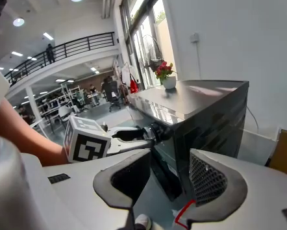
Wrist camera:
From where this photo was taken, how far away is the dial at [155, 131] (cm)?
26.8 cm

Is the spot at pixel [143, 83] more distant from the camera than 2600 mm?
yes

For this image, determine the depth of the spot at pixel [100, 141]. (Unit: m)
0.174 m

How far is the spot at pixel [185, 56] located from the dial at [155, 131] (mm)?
1053 mm

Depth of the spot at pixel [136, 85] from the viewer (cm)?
353.0 cm

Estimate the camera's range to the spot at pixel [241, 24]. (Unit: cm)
27.7 cm

